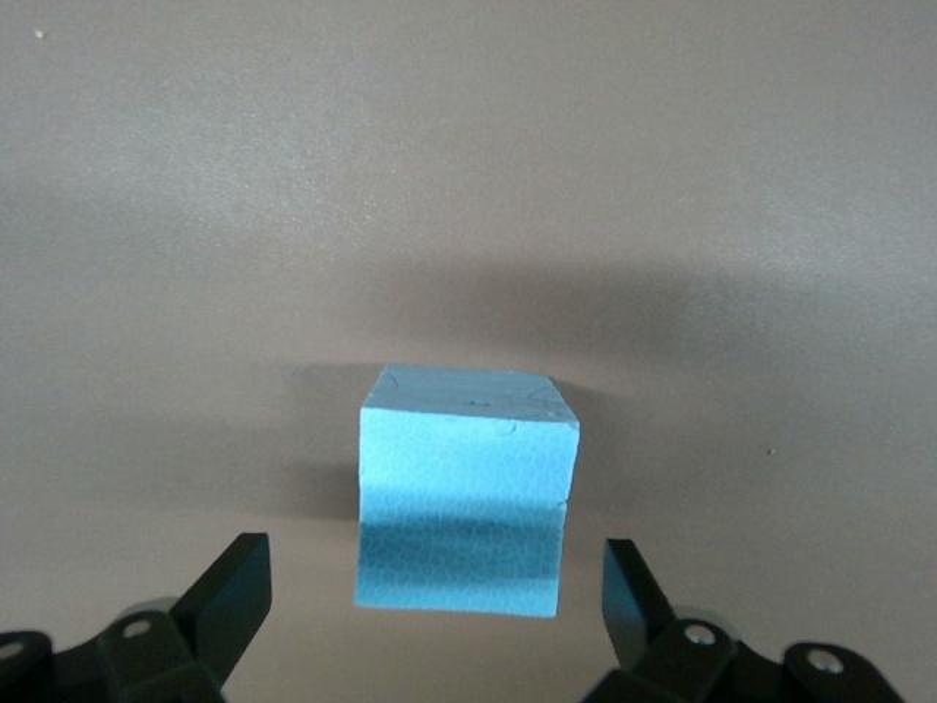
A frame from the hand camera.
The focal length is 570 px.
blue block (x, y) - 466,484
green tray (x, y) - no green tray in view
